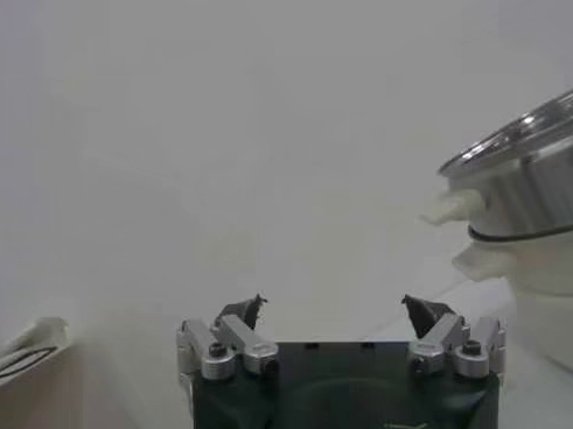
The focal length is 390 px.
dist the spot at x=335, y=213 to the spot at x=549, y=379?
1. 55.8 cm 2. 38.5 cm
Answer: 2
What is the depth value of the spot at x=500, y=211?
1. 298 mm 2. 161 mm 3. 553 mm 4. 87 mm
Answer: 1
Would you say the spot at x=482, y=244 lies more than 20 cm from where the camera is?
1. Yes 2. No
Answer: 1
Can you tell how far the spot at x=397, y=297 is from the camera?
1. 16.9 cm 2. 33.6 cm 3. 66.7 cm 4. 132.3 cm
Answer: 3
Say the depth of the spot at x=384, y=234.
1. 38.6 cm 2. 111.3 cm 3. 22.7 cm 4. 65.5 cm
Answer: 4
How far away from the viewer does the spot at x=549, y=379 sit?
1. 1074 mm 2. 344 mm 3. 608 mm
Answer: 2
